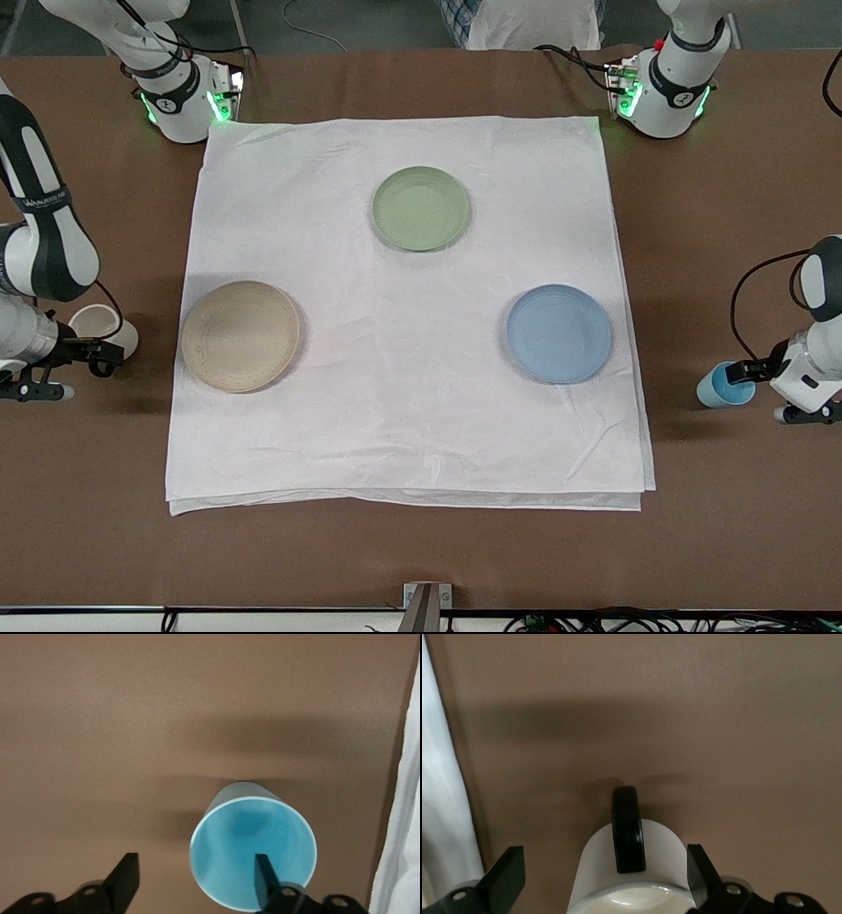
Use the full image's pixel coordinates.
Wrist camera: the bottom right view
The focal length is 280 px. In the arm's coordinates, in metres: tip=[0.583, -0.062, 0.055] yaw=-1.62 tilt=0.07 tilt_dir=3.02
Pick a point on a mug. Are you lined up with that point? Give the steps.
Mug: pixel (629, 878)
Where the gripper would land: (610, 809)
Error right in the image ≈ 0.013 m
Error up in the image ≈ -0.009 m
Image right, in the arm's axes = (cos(yaw), sin(yaw)) = (cos(-1.62), sin(-1.62)) = (-0.049, -0.999)
Image up, in the arm's axes = (-sin(yaw), cos(yaw)) = (0.999, -0.049)
Move = error right × image right + error up × image up = 0.013 × (-0.049, -0.999) + (-0.009) × (0.999, -0.049) = (-0.010, -0.013) m
Target = tip + move = (0.583, -0.062) + (-0.010, -0.013) = (0.573, -0.075) m
Distance to move = √((-0.010)² + (-0.013)²) = 0.016 m
Lined up (within 0.02 m)? 0.016 < 0.02, so yes
